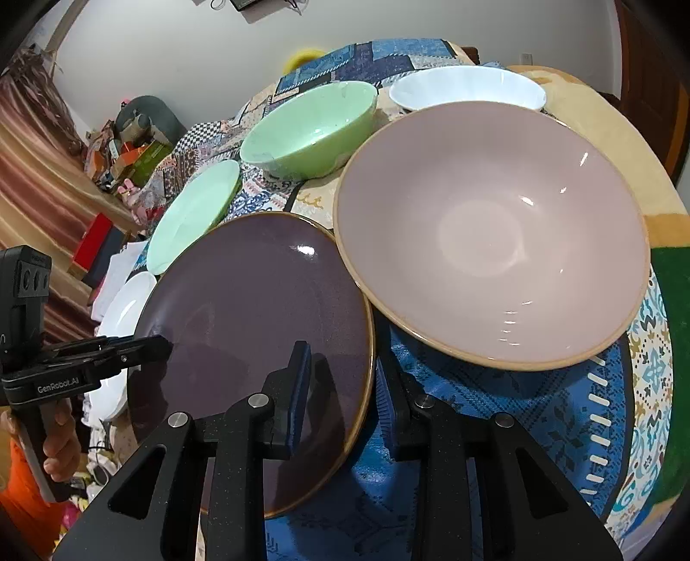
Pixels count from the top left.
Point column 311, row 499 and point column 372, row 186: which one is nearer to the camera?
Point column 311, row 499.
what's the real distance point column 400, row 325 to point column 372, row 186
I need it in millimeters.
Approx. 84 millimeters.
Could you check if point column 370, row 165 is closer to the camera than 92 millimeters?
No.
